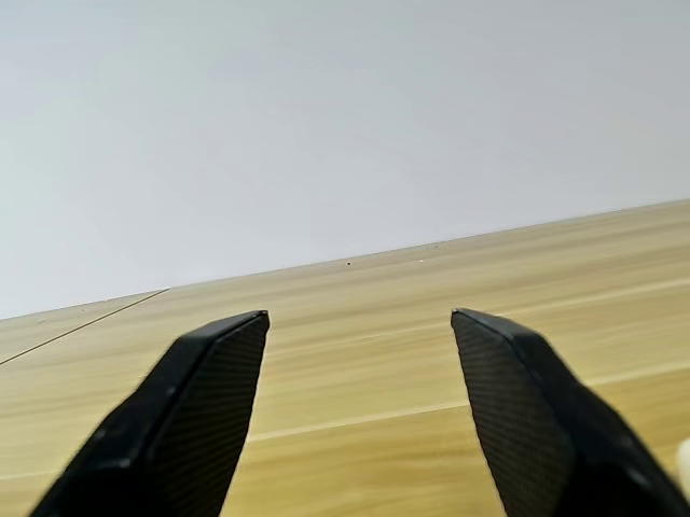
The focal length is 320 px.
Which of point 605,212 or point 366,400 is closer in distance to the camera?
point 366,400

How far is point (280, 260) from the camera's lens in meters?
0.605

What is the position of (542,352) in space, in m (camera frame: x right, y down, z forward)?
(0.039, 0.015, 0.066)

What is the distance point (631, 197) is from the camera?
1.905 ft

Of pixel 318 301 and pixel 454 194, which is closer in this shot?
pixel 318 301

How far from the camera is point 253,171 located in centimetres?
55.5

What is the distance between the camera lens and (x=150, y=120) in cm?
52.6

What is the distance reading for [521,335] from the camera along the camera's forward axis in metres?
0.070

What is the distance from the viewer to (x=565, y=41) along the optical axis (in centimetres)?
50.7

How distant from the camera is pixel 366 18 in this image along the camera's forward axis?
49.4 cm

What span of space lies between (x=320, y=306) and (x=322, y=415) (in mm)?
208

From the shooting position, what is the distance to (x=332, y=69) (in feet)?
1.685

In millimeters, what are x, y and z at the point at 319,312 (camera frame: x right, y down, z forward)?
(-36, 42, 386)

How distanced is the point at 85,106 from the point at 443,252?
2.049 ft

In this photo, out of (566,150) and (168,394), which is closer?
(168,394)

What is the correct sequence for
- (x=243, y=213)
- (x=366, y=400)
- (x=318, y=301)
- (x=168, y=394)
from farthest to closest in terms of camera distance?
(x=243, y=213) > (x=318, y=301) > (x=366, y=400) > (x=168, y=394)

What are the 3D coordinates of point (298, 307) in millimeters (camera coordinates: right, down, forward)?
(-67, 39, 421)

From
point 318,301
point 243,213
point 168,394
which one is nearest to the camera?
point 168,394

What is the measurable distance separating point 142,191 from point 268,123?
247 mm

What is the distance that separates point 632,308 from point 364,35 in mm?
504

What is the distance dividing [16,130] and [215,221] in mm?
337

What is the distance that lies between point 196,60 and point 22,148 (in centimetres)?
32.6

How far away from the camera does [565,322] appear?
10.77 inches
